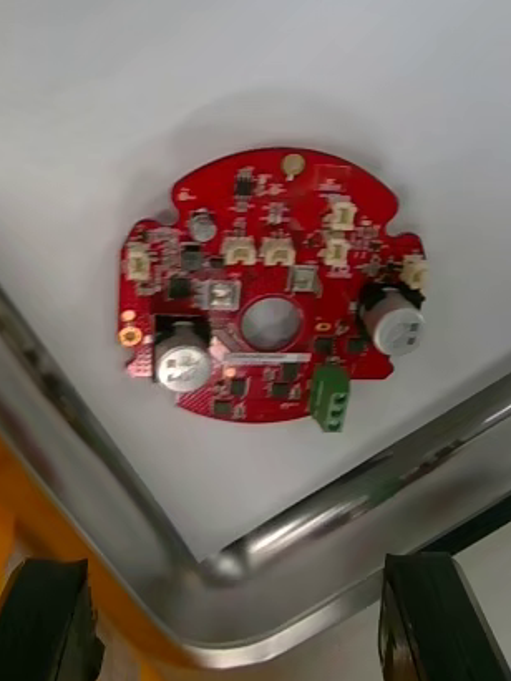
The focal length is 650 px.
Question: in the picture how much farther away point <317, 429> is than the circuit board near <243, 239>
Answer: 4.4cm

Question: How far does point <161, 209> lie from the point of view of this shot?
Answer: 18.7cm

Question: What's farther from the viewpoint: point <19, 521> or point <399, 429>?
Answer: Point <399, 429>

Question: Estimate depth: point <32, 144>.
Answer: 17.3cm

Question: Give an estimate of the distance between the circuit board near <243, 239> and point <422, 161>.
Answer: 6.2cm

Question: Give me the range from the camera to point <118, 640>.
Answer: 19.5cm

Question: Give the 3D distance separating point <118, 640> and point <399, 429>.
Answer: 11.0cm

